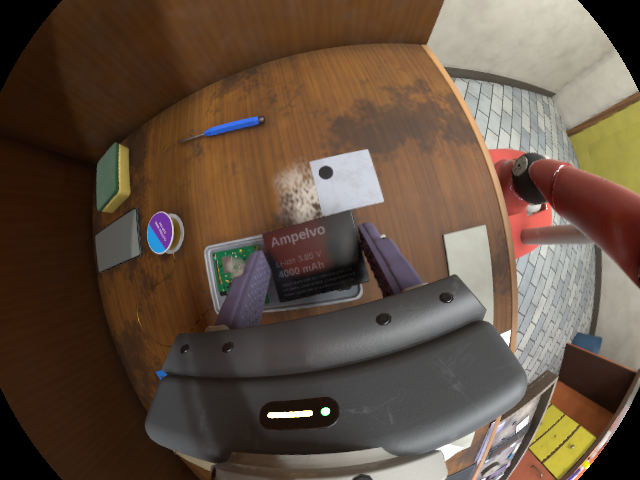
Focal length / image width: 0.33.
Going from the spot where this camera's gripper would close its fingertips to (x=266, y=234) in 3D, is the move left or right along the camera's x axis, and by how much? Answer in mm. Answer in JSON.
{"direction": "left", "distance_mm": 35}

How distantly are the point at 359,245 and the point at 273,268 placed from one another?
66mm

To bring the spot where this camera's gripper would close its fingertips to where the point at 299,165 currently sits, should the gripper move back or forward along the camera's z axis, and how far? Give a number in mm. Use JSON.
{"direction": "forward", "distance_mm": 48}

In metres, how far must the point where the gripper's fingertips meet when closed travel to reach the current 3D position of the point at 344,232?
0.026

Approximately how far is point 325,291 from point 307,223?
0.170ft

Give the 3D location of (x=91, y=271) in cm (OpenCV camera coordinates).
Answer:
(-40.0, 5.5, 21.3)

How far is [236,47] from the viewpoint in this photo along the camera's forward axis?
168 mm

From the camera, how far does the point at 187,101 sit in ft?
0.710

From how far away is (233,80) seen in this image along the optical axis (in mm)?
211

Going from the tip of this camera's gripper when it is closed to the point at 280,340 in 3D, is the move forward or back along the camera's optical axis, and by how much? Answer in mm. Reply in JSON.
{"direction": "back", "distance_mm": 94}

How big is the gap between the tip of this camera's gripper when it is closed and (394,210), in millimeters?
93

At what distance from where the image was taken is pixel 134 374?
21.4 centimetres

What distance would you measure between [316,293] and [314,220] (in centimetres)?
5.4

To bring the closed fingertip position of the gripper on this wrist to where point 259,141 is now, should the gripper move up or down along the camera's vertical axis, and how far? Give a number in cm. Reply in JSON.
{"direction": "up", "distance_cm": 11.2}

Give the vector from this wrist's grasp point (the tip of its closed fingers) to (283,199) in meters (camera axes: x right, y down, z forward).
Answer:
(-0.030, -0.046, 0.048)

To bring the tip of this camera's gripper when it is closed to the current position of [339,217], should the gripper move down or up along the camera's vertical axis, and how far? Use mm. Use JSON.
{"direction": "up", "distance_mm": 23}

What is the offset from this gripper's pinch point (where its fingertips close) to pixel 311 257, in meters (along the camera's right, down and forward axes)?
(0.000, 0.006, 0.002)

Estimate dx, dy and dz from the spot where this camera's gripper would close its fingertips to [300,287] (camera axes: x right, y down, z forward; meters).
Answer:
(-0.009, 0.029, 0.002)

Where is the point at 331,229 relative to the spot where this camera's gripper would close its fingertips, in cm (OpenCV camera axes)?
(1.4, -1.4, 0.1)

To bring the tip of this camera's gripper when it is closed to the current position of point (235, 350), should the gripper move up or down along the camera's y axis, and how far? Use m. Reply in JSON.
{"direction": "down", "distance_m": 0.029}
